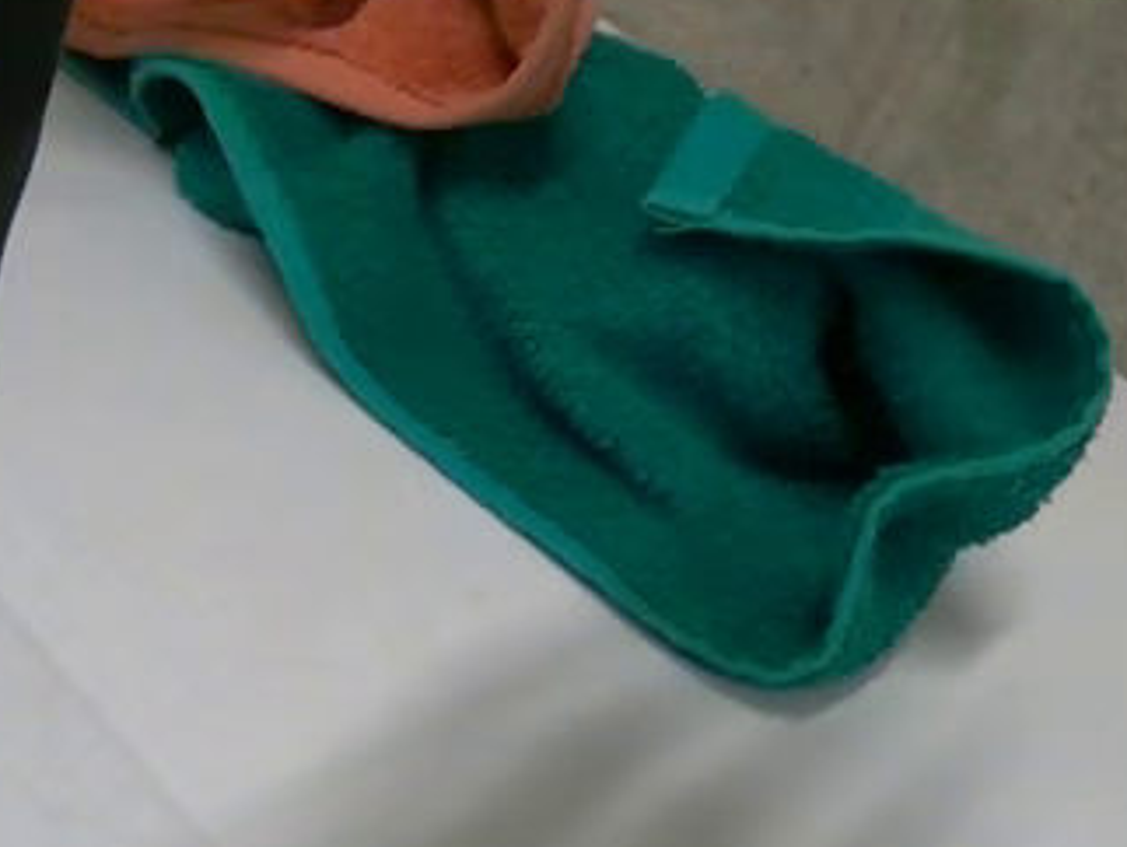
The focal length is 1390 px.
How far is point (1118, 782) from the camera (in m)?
0.34
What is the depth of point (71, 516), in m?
0.26
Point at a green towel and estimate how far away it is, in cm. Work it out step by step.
Pixel: (687, 344)
Edge pixels: (131, 63), (995, 531)
Apparent size = √((995 - 131)² + (531 - 63)²) = 983 px
Real size ≈ 25.7 cm
Distance from the camera = focal length × real size / apparent size = 1390 × 25.7 / 983 = 36.3 cm
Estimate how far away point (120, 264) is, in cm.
33.6
